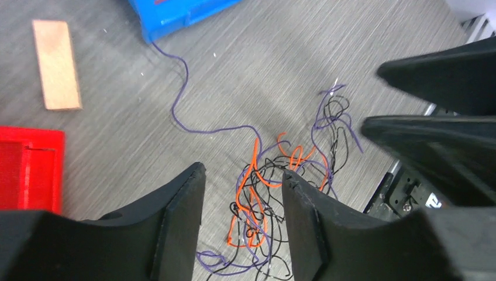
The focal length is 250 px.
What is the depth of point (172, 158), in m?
0.263
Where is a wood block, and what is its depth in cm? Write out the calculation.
Location: (52, 36)
Opposite edges: (50, 20), (63, 109)
Span in the image = √((63 - 50)² + (109 - 20)²) = 90 px
True span ≈ 7.6 cm
Distance from the camera = focal length · true span / span in the image = 250 · 7.6 / 90 = 21.1 cm
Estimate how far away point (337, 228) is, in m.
0.065
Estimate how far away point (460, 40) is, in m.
0.443
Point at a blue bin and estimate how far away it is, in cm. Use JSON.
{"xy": [166, 14], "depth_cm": 20.7}
